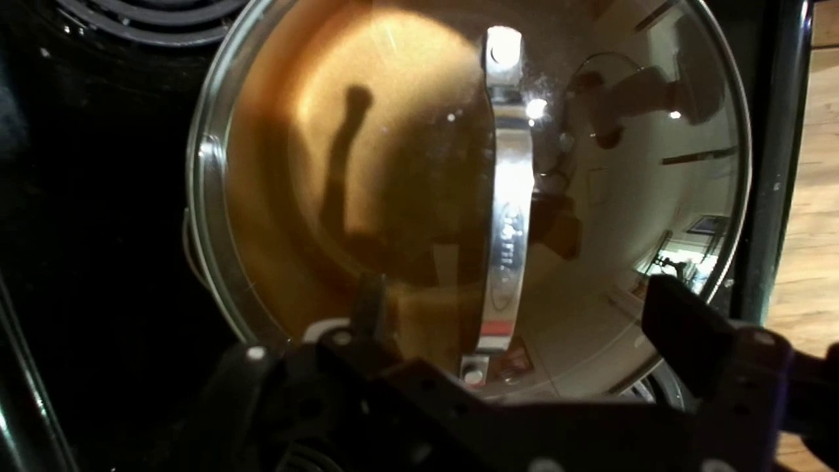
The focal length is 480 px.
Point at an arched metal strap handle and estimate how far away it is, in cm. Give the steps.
Position in the image: (502, 46)
Edges: (492, 354), (514, 29)
Span in pixels = sqrt((514 - 492)**2 + (354 - 29)**2) = 326 px
Actual span ~ 10.8 cm
Depth = focal length * actual span / span in pixels = 480 * 10.8 / 326 = 15.9 cm
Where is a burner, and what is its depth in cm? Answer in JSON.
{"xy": [170, 23], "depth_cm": 27.0}
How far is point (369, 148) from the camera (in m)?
0.301
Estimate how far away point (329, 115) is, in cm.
29.3
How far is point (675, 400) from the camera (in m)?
0.385
